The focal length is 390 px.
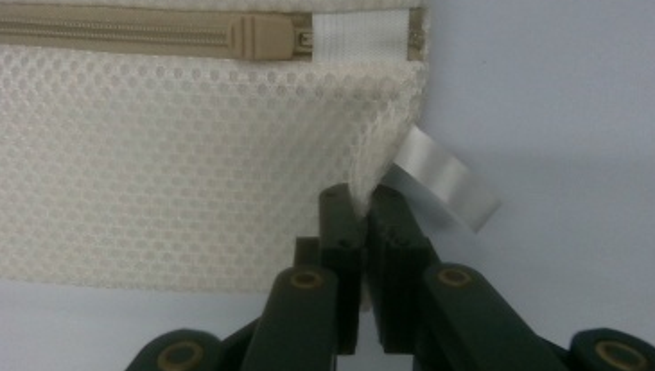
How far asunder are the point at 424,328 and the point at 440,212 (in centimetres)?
4.4

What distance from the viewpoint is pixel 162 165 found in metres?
0.104

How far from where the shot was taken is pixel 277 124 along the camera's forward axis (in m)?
0.098

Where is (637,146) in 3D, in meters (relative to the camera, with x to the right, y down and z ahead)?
(0.093, -0.012, 0.118)

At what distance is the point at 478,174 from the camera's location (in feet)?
0.367

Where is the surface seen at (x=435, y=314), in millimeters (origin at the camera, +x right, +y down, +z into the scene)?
(17, 21, 63)

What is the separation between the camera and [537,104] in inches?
4.68

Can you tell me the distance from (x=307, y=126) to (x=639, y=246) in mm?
109

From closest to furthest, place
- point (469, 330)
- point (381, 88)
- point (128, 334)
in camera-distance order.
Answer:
point (469, 330) → point (381, 88) → point (128, 334)

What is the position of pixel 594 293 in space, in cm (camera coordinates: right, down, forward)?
(8.4, 3.4, 12.3)

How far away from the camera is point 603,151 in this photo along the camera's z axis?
0.119m

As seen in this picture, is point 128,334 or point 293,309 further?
point 128,334

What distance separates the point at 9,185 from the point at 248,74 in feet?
0.252

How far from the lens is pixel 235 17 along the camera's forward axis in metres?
0.094

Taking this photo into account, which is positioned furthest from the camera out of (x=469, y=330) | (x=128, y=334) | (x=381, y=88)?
(x=128, y=334)

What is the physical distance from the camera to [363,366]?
134 mm

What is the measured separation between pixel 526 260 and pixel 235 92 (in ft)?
0.336

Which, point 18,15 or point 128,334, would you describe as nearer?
point 18,15

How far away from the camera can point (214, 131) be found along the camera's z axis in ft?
0.326

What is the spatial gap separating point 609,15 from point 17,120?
0.170 metres

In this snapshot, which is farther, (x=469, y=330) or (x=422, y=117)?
(x=422, y=117)

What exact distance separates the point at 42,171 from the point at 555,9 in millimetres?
155

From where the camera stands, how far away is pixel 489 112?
120 millimetres
